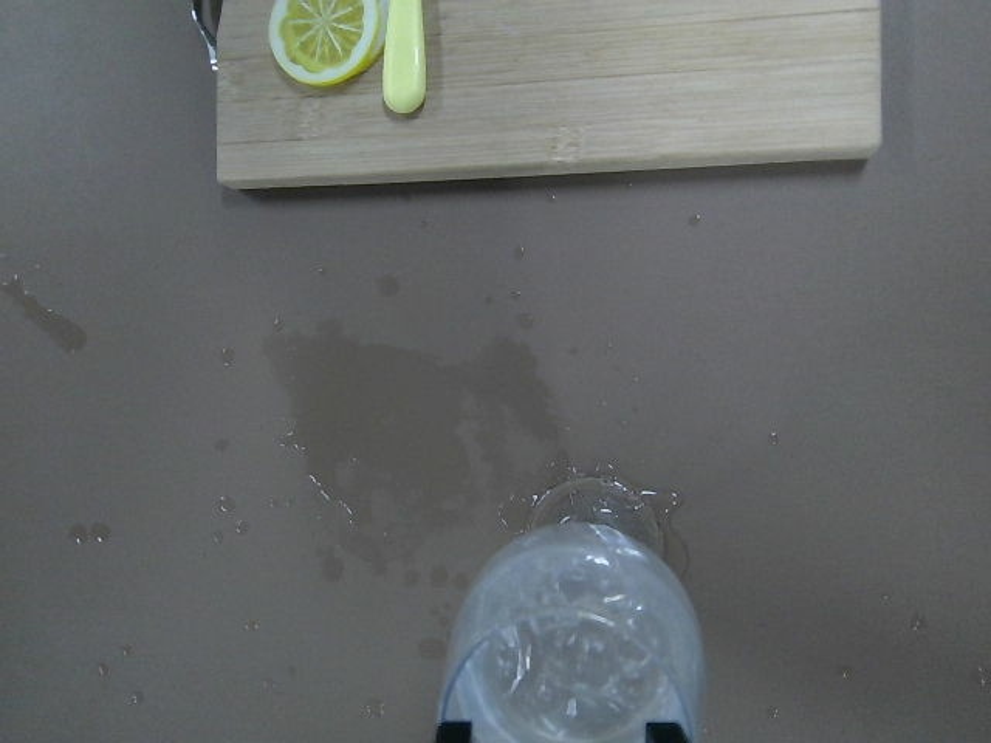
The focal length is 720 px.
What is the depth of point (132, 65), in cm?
40.9
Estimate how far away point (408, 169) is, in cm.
36.5
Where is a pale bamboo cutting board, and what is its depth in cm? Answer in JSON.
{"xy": [542, 85], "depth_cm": 35.2}
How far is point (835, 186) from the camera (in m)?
0.34
